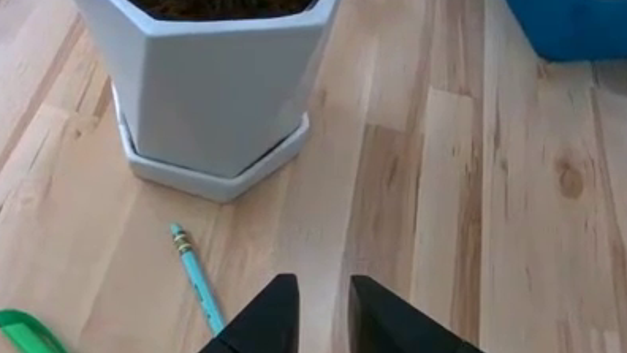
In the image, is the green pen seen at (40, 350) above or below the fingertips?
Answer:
below
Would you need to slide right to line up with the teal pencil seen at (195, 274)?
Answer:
no
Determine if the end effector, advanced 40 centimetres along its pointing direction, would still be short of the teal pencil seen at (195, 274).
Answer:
no
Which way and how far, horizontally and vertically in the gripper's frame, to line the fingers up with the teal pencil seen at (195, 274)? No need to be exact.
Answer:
left by 6 centimetres, down by 8 centimetres
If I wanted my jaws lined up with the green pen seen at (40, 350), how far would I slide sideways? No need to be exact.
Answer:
left by 14 centimetres
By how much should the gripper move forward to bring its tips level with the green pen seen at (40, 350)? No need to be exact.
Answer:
13 centimetres
